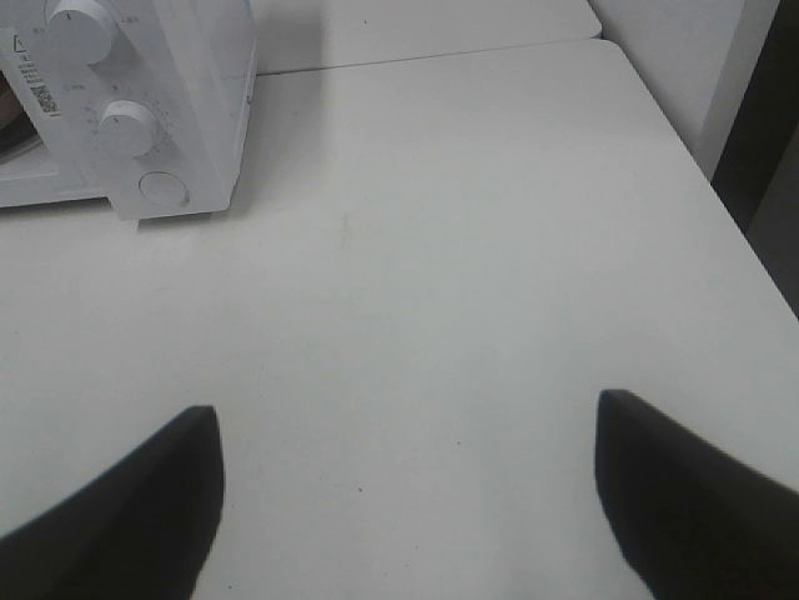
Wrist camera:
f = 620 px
**What planar nudge makes the fingers point straight at the microwave located at <126, 94>? Answer in centimeters. Answer in a sentence.**
Before approaching the microwave located at <126, 94>, the arm must first move 18.4 cm left and 3.5 cm up.

**sideways offset the round button located at <81, 28> vs gripper
Answer in centimeters. Answer in a sentence.**
Lining my fingers up with the round button located at <81, 28> takes a sideways move of 19.0 cm left.

**Say the depth of the round button located at <81, 28>. Answer in centimeters. Answer in a sentence.**
By my estimate, the round button located at <81, 28> is 38.9 cm from the camera.

**how far forward must the claw go to be level with the microwave located at <126, 94>
Answer in centimeters. Answer in a sentence.**
The approach depth from the fingertips to the microwave located at <126, 94> is about 36.0 cm.

